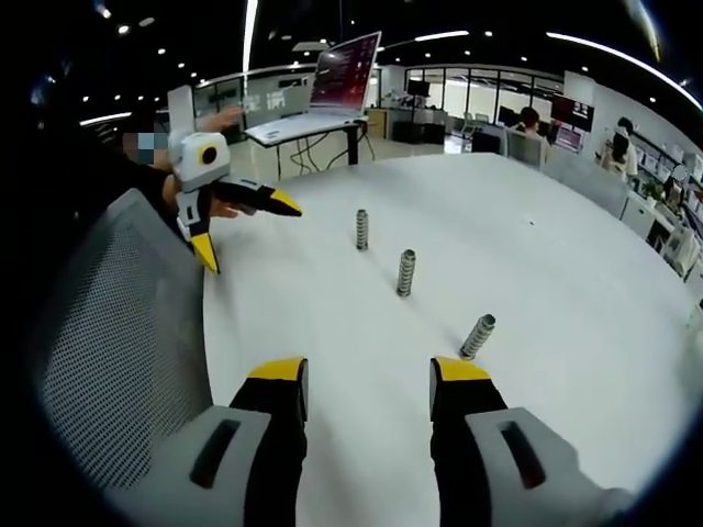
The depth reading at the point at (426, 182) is 544 millimeters.
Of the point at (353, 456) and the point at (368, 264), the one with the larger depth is the point at (368, 264).
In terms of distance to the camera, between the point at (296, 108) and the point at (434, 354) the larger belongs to the point at (296, 108).
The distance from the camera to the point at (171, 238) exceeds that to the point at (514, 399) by 122 millimeters.
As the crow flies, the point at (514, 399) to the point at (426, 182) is 509 millimeters.
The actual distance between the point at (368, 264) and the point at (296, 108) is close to 5953 millimeters.
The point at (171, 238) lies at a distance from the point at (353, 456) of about 362 millimeters.
